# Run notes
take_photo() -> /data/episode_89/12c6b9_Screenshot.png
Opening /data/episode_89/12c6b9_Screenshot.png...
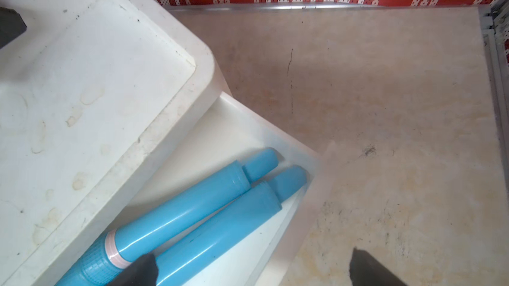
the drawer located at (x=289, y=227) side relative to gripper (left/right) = right
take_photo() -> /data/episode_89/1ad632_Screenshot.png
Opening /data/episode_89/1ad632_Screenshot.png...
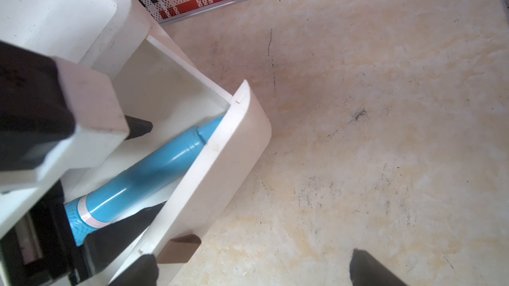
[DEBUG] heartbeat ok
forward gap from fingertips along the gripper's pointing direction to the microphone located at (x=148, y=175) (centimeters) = 11.3
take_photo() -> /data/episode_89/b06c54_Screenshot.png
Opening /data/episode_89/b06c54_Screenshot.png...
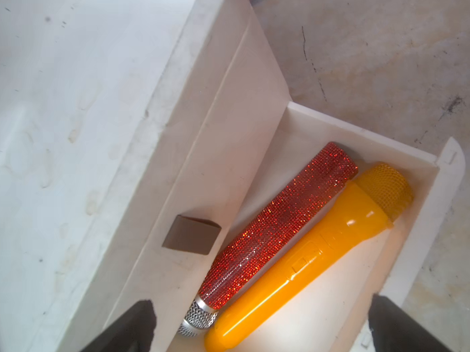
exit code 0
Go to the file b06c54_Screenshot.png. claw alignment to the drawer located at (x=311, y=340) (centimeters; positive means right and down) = 5.0, 13.6
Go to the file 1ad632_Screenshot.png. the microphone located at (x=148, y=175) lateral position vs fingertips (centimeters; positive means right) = -10.7
